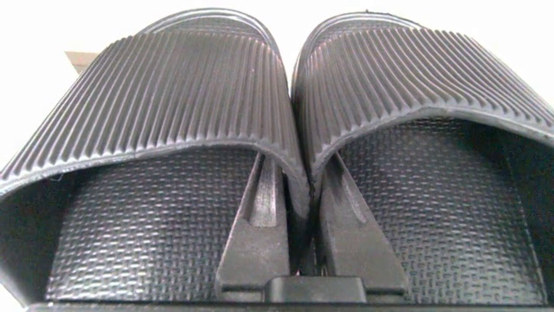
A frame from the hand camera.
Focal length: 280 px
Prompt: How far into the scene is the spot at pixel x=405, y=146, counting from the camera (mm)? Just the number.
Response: 151

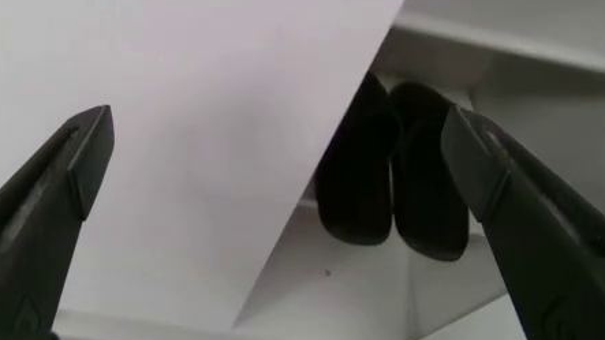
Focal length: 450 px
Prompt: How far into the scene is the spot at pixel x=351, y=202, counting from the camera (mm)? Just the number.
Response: 424

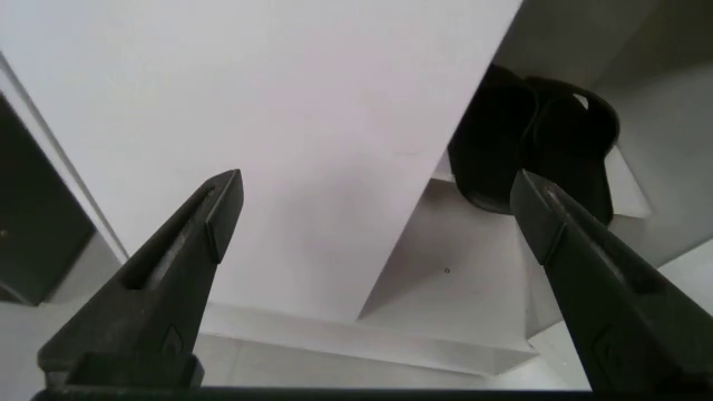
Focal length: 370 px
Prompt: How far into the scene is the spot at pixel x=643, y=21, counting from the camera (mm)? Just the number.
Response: 384

